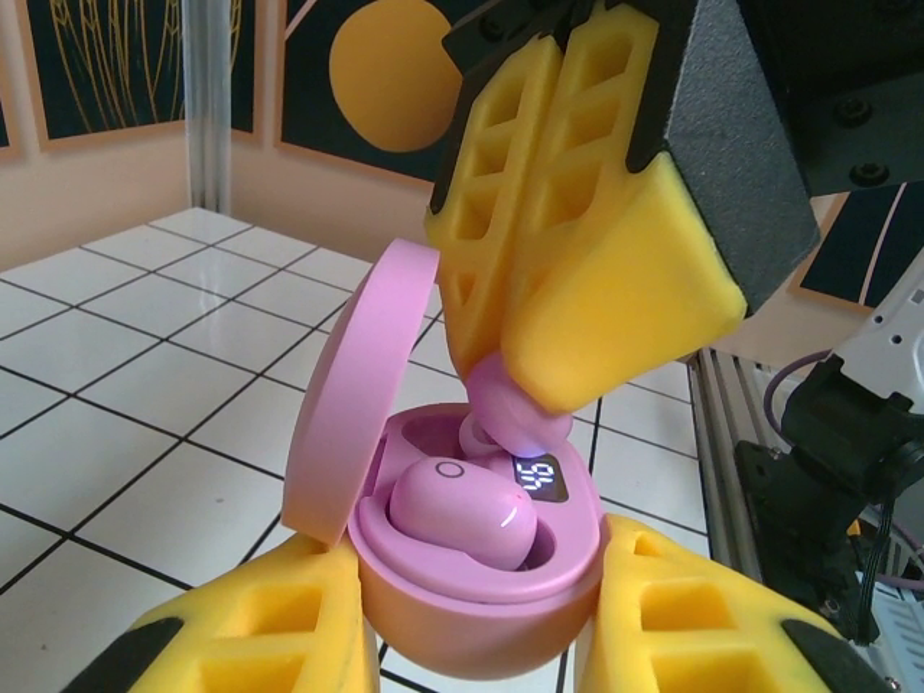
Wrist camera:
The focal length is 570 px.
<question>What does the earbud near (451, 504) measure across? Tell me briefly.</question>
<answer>12 mm or so.</answer>
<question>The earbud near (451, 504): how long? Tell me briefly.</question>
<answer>Approximately 21 mm.</answer>
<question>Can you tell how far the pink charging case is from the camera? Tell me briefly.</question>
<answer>Approximately 74 mm.</answer>
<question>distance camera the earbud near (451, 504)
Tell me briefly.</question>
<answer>About 81 mm from the camera.</answer>
